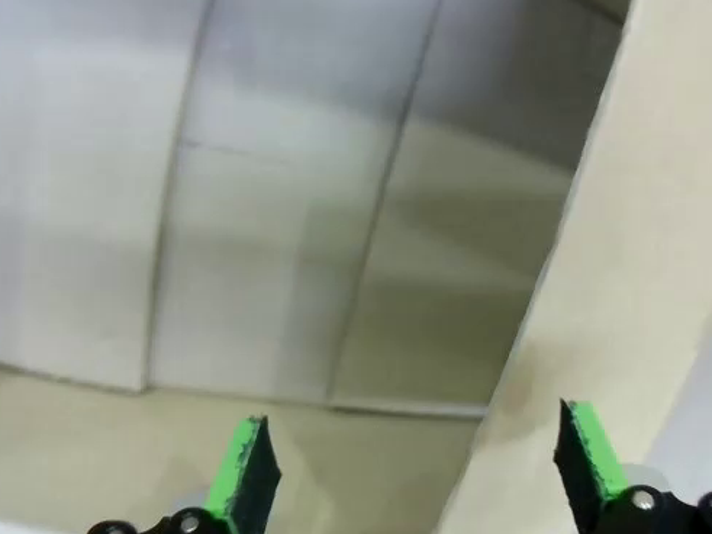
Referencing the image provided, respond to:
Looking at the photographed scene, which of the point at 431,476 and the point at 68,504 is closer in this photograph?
the point at 68,504

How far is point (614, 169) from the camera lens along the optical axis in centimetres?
12.8

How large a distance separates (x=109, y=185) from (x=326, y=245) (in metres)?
0.106

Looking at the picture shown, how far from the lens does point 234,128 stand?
0.746 feet

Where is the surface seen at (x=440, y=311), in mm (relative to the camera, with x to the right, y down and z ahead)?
(45, 23, 279)

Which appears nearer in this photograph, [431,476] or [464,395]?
[431,476]

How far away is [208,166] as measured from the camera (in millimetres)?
230

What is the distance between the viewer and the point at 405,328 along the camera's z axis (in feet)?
0.910

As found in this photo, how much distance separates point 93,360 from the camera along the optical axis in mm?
237

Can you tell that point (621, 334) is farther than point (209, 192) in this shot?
No

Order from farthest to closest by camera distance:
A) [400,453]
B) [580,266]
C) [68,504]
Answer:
[400,453] > [68,504] > [580,266]

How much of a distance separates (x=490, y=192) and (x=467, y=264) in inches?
1.58

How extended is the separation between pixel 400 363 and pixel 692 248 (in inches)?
6.51

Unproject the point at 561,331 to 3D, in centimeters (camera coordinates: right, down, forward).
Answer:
(5.8, 1.8, 14.1)

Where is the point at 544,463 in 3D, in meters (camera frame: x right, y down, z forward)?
(0.064, 0.067, 0.165)

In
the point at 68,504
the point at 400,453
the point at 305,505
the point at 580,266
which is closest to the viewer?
the point at 580,266

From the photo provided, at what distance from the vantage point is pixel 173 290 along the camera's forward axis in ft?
0.797

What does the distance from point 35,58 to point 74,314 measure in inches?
4.70

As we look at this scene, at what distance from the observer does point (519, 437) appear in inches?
5.96

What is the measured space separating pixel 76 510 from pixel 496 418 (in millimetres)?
157

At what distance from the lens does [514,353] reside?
0.450ft

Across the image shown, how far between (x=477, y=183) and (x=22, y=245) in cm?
22.4

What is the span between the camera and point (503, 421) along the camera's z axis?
0.145 meters
